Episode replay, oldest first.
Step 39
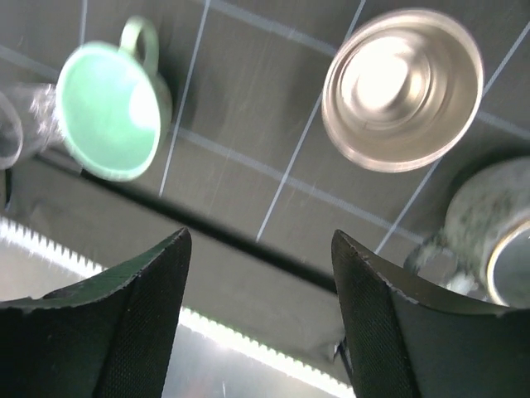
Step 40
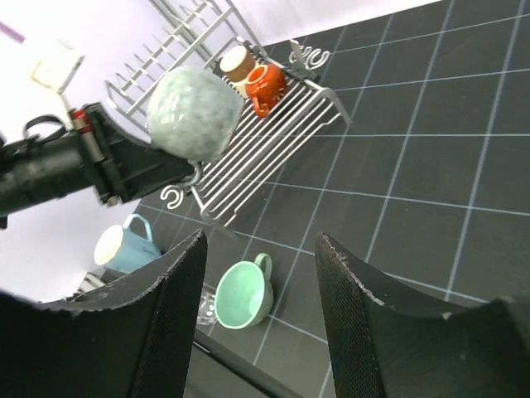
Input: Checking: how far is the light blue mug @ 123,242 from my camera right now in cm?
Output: 61.1 cm
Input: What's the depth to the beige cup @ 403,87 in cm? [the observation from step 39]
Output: 23.7 cm
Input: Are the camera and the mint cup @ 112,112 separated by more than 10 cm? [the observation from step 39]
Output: yes
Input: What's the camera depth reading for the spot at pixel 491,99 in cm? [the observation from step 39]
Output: 22.6 cm
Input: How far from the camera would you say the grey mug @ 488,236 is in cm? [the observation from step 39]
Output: 18.4 cm
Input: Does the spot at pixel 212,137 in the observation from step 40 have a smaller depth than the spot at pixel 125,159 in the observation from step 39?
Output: no
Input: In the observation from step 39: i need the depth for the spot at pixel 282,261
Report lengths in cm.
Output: 32.3 cm
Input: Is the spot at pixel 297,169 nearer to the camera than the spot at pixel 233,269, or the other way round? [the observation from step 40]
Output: the spot at pixel 233,269
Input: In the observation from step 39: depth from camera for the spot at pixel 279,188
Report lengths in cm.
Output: 29.2 cm
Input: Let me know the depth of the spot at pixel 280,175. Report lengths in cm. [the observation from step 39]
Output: 28.7 cm
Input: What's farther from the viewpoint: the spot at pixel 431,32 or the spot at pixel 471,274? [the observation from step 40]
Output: the spot at pixel 431,32
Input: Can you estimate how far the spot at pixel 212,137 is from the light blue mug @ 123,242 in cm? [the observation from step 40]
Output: 39.2 cm
